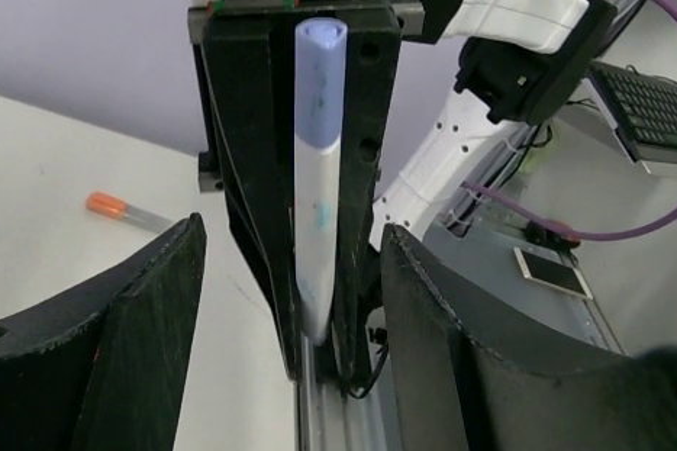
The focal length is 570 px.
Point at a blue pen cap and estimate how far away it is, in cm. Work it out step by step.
Position in the image: (319, 35)
Edges: (319, 147), (322, 18)
Apparent span = √((322 - 319)² + (147 - 18)²) = 129 px
Actual span ≈ 3.2 cm
Depth = focal length × actual span / apparent span = 570 × 3.2 / 129 = 14.1 cm
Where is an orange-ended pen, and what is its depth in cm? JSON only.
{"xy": [100, 202], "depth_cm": 68.2}
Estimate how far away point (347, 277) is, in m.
0.195
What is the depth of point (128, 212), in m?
0.695
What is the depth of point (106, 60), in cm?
80.3
